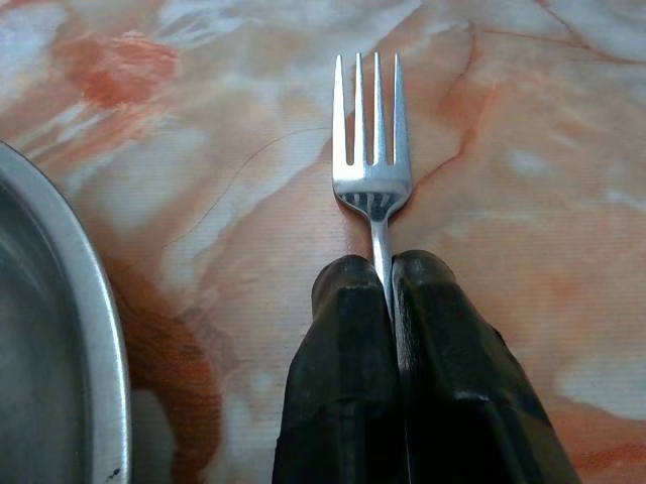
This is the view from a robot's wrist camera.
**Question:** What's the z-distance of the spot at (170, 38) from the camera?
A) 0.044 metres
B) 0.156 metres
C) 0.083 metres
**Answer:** B)

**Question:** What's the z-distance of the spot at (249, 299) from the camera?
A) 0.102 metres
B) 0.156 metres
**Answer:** A)

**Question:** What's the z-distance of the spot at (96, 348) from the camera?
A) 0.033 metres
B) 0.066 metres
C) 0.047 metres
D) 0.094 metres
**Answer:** B)

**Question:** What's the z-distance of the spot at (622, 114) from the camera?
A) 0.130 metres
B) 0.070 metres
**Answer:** A)

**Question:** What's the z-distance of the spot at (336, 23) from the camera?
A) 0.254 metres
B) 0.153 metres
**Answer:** B)

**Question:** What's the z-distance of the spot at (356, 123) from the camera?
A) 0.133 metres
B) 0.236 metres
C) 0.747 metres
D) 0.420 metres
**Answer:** A)

